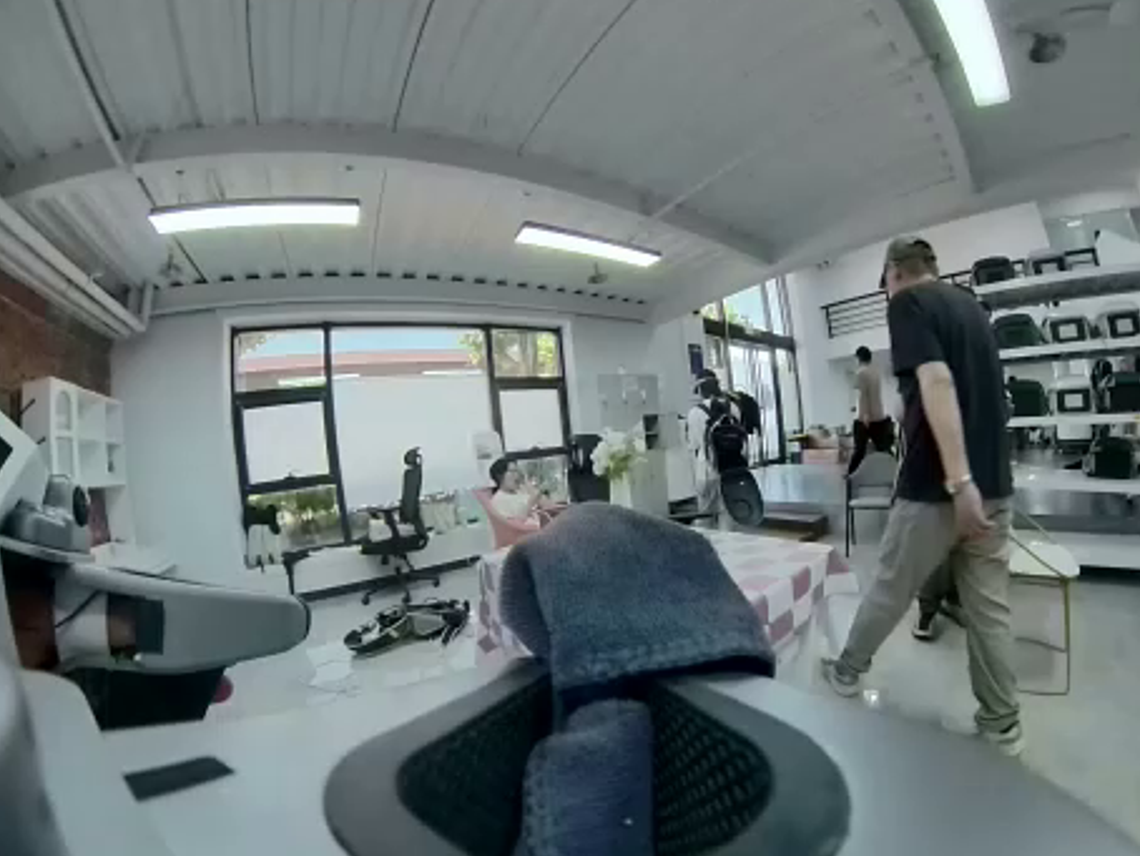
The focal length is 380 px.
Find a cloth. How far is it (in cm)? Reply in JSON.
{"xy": [593, 671], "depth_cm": 7.9}
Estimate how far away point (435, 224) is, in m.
2.498
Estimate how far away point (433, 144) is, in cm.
159.5
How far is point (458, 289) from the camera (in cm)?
352.6
